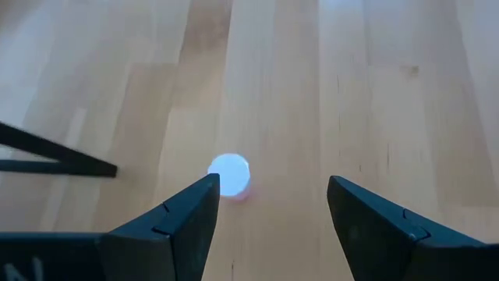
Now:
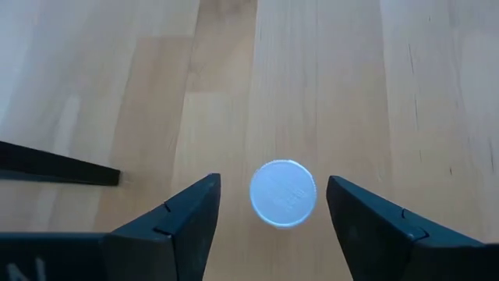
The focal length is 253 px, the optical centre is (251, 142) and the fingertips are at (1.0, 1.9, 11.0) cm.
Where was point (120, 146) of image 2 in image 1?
[118, 148]
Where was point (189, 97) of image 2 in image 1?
[173, 112]
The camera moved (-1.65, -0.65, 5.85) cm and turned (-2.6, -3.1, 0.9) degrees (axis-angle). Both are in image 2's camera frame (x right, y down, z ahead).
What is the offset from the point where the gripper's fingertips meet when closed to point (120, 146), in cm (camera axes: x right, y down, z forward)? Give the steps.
In image 1: (118, 148)
Lens distortion: small
Corrected for the turn = (118, 148) rotated by (2.6, 3.1, -0.9) degrees = (135, 138)
Disparity in x = 135 - 120 = 15 px
Pixels from centre = 135 - 251 = -116 px
Depth = (focal length * move right - pixels from centre * move ahead) / disparity = (253 * (-1.65) - (-116) * 5.85) / 15 = (-417.45 - (-678.6)) / 15 = 261.15 / 15 = 17.4 cm
Right of the camera ~ -9.1 cm
Down from the camera ~ 0.2 cm
From the fingertips = (right, down, depth) - fingertips = (-9.1, 0.2, 17.4) - (1.0, 1.9, 11.0) = (-10.1, -1.7, 6.4) cm
Is that point where the fingertips would close? no
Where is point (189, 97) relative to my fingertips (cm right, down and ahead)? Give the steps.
In image 1: (173, 112)
Lens distortion: small
Corrected for the turn = (173, 112) rotated by (2.6, 3.1, -0.9) degrees = (187, 102)
Disparity in y = 102 - 97 = 5 px, too small to triangulate
Depth ~ 18.5 cm
Right of the camera = (x - centre x) * depth / focal length = (189 - 251) * 18.5 / 253 = -4.5 cm
Down from the camera = (y - centre y) * depth / focal length = (97 - 142) * 18.5 / 253 = -3.3 cm
From the fingertips = (right, down, depth) - fingertips = (-4.5, -3.3, 18.5) - (1.0, 1.9, 11.0) = (-5.5, -5.2, 7.5) cm
Is that point where the fingertips would close? no
